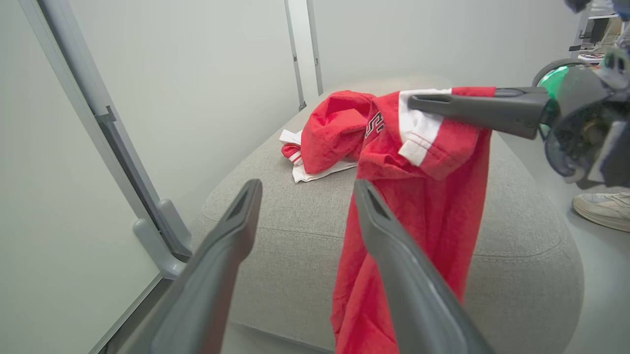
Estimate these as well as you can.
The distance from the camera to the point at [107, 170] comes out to 0.50 m.
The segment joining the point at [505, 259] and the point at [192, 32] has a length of 0.89 m.
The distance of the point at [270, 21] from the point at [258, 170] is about 1.01 m.
